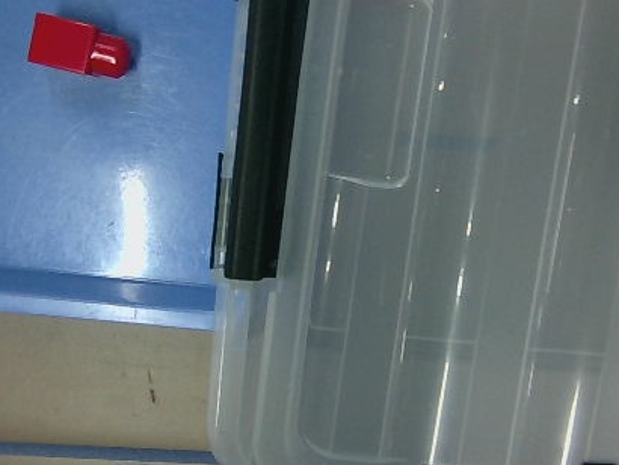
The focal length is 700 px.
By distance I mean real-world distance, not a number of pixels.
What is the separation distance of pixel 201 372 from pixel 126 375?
0.053 meters

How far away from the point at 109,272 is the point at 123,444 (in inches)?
4.95

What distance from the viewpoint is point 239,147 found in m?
0.305

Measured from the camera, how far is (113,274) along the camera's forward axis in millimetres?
487

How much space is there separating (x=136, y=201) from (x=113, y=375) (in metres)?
0.125

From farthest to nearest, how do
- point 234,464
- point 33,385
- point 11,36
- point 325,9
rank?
point 33,385
point 11,36
point 234,464
point 325,9

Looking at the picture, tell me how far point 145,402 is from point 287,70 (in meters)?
0.295

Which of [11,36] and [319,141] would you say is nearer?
[319,141]

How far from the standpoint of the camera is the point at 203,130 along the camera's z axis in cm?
47.4

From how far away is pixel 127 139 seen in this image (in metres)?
0.474

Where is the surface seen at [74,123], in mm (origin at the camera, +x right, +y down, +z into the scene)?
(-159, -74, 472)

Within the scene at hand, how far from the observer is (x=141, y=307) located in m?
0.469

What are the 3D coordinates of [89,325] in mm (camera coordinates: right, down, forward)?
(-154, 65, 492)

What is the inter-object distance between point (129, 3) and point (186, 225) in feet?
0.502

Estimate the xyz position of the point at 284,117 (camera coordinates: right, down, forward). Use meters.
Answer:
(-0.011, -0.051, 0.306)

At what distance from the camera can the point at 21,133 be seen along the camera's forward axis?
0.472 m

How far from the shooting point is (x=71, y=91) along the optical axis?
1.539 feet

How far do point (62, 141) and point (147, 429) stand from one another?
21.1cm

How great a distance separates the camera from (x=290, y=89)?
0.305 meters

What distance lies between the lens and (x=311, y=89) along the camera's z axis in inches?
12.02

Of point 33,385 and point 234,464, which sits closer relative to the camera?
point 234,464

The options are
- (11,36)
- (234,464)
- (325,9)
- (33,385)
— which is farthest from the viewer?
(33,385)

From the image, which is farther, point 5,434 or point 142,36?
point 5,434
